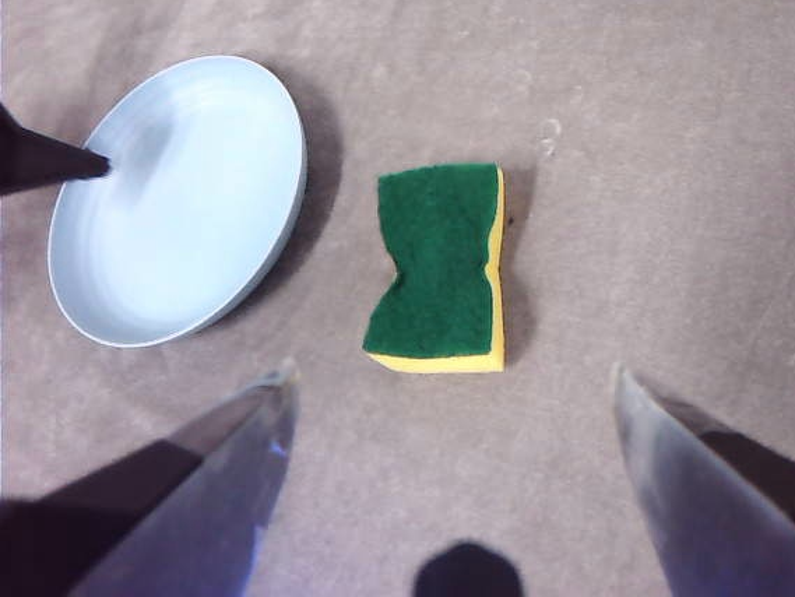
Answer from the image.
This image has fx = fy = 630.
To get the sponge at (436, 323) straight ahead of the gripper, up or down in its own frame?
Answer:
down
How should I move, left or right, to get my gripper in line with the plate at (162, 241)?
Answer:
left
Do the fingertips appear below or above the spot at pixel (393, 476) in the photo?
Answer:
above
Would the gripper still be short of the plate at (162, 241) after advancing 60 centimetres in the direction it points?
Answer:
no
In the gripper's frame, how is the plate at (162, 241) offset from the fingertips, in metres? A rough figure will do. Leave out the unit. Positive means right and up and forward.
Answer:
(-0.19, -0.07, 0.27)
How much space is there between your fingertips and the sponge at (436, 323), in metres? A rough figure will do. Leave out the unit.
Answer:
0.16
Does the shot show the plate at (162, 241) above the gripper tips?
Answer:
yes
